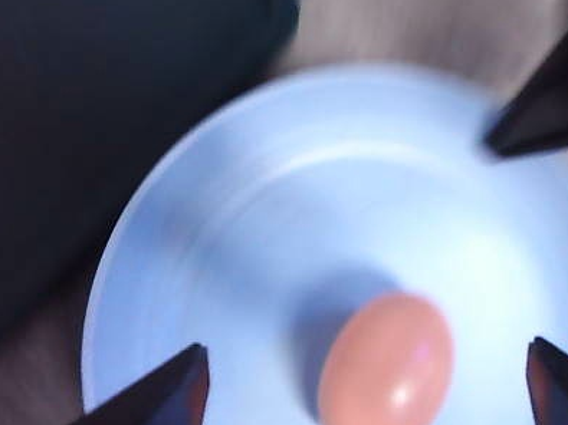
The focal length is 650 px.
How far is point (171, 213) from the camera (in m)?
0.25
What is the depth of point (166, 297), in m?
0.25
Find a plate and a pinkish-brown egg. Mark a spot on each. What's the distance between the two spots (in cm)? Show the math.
Plate: pixel (345, 185), depth ≈ 28.2 cm
Pinkish-brown egg: pixel (386, 374), depth ≈ 22.7 cm
Difference in the image plane ≈ 6.9 cm
Depth difference = 28.2 − 22.7 = 5.5 cm
Straight-line distance = √(difference in the image plane² + depth difference²) = √(6.9² + 5.5²) = 8.8 cm
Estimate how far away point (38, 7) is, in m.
0.27
